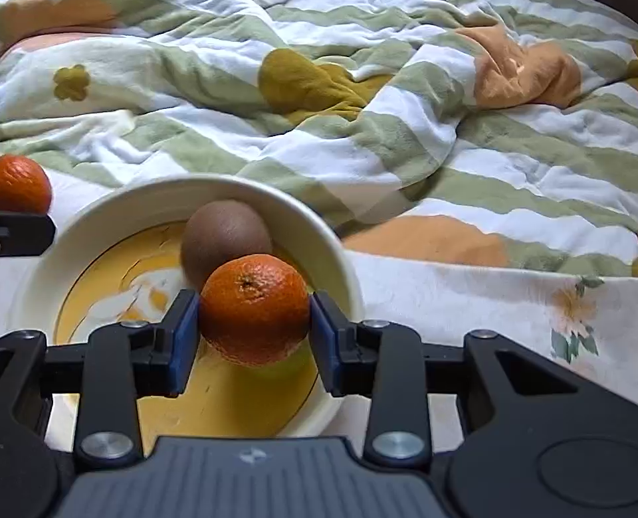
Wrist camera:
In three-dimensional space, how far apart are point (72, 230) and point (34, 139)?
~46.6 centimeters

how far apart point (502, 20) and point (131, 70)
~65.3 centimeters

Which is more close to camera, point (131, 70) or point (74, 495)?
point (74, 495)

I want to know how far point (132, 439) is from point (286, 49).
~66.6 centimeters

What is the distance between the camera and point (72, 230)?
~27.8 centimeters

